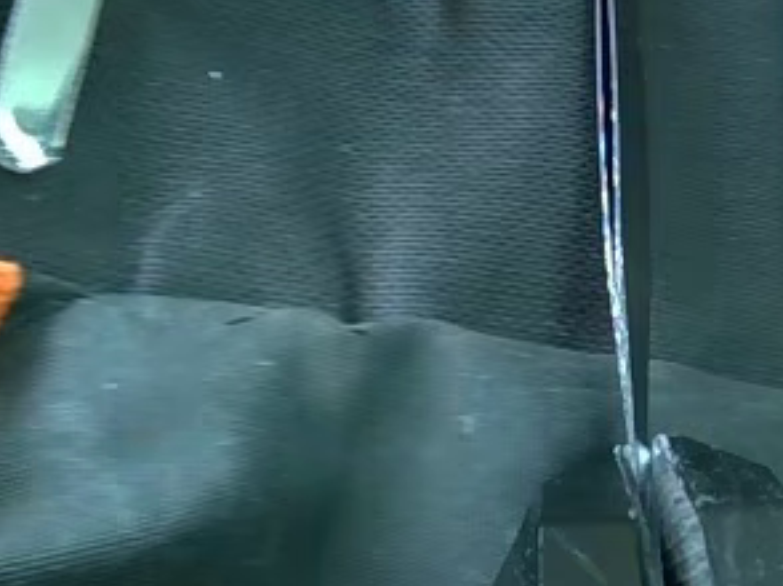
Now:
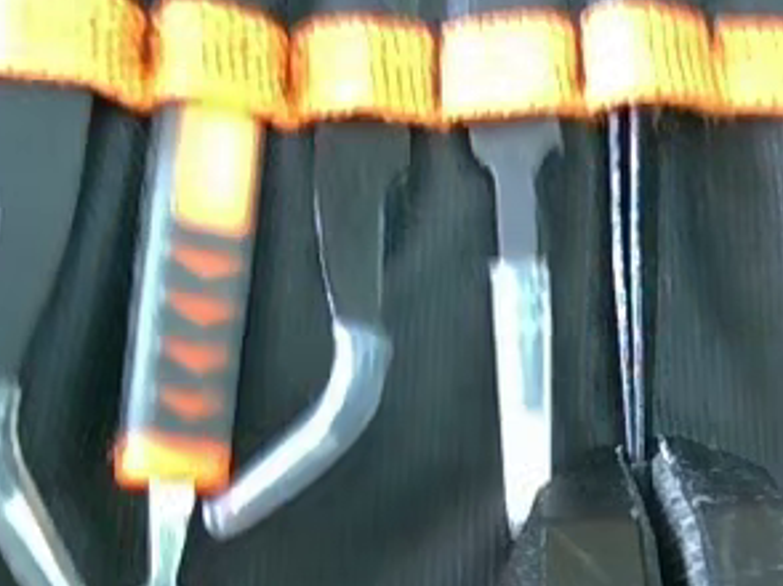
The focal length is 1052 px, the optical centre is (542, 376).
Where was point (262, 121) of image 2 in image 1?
out of view
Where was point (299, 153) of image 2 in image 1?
out of view
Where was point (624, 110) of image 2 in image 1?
out of view
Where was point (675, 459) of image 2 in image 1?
on the gripper
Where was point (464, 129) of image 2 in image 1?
out of view
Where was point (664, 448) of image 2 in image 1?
on the gripper
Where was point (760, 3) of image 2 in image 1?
out of view
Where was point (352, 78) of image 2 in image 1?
out of view
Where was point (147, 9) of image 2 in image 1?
out of view
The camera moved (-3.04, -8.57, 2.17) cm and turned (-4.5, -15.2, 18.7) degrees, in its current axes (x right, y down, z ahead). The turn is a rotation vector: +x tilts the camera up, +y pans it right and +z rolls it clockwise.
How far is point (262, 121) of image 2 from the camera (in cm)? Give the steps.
Same point in image 1: out of view, so can't triangulate
Depth by eye ≈ 10.2 cm
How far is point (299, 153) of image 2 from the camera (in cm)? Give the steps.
Same point in image 1: out of view, so can't triangulate
Depth by eye ≈ 10.3 cm
